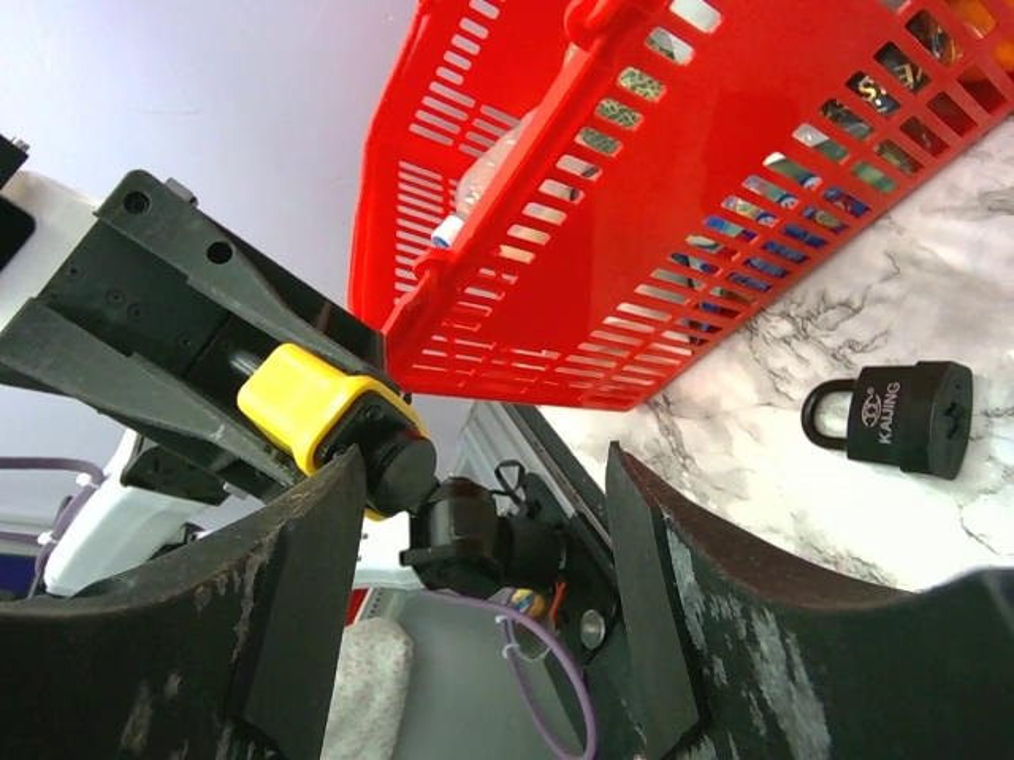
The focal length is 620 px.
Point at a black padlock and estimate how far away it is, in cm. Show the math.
Pixel: (910, 412)
Opposite edges: (809, 394), (970, 424)
Span in pixels = √((970 - 809)² + (424 - 394)²) = 164 px
Actual span ≈ 8.4 cm
Distance from the camera = focal length · actual span / span in pixels = 620 · 8.4 / 164 = 31.8 cm
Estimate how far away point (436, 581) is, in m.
0.49
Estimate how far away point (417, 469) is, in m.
0.16
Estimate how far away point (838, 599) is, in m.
0.06
